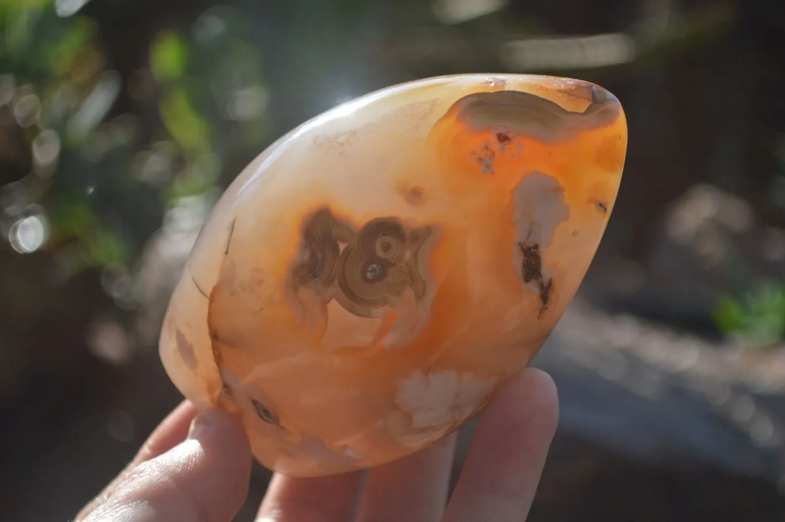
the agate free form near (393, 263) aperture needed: 0.086 m.
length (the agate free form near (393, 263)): 0.135 m.
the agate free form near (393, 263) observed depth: 0.228 m.
